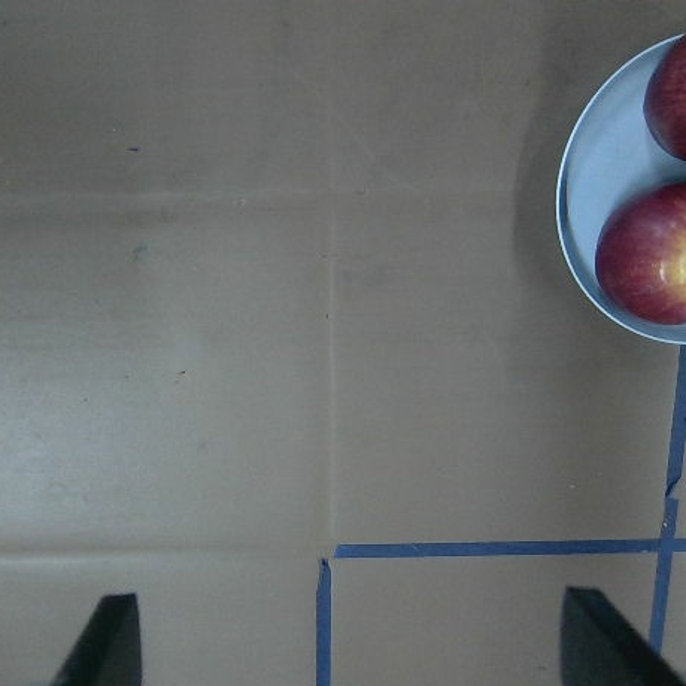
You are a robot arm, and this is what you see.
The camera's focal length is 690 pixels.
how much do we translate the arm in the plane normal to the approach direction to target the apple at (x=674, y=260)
188 millimeters right, 91 millimeters up
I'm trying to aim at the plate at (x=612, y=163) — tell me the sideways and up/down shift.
179 millimeters right, 152 millimeters up
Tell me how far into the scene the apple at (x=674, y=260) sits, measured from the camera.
Roughly 364 millimeters
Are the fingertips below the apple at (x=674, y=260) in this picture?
Yes
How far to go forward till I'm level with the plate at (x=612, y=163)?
Roughly 271 millimeters
